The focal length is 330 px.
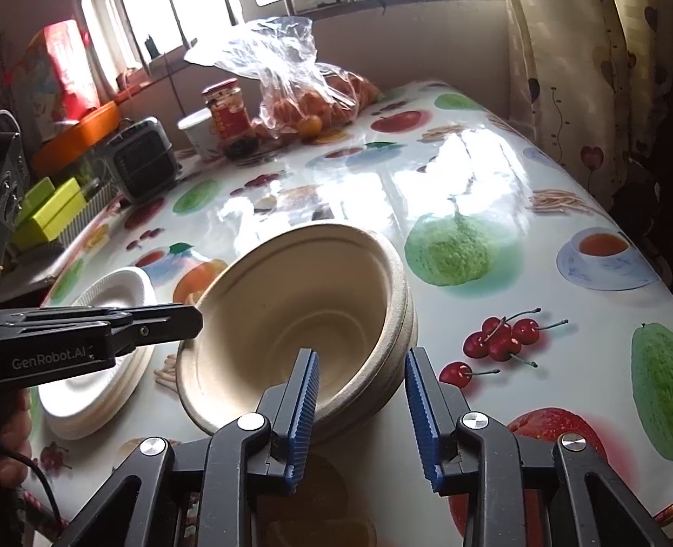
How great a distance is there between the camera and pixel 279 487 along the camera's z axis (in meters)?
0.064

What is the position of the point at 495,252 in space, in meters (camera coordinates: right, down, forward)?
(0.119, -0.016, 0.230)

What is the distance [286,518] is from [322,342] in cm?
10.4

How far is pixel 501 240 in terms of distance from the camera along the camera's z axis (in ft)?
0.773

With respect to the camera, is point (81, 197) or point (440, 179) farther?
point (81, 197)

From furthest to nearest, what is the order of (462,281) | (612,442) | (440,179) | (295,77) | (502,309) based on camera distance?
(295,77), (440,179), (462,281), (502,309), (612,442)

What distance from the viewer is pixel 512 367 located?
16.4 cm

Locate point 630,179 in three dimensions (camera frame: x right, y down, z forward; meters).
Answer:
(0.603, -0.197, 0.464)

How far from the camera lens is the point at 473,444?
0.068 meters

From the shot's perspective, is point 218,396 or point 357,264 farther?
point 357,264

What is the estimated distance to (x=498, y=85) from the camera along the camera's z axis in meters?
0.640

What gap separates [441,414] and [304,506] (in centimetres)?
11.2

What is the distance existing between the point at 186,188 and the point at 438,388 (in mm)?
532

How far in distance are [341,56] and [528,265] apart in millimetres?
659

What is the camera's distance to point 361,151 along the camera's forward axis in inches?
16.71

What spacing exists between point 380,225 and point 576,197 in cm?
18.9

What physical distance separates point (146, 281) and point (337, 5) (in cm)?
70.1

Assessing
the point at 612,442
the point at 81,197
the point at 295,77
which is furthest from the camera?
the point at 81,197

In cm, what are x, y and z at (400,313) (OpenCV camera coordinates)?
(2.5, 1.6, 13.1)

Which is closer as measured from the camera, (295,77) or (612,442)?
(612,442)

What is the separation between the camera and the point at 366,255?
178 mm

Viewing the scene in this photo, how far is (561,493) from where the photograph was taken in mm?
48

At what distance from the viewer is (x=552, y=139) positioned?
0.438 m
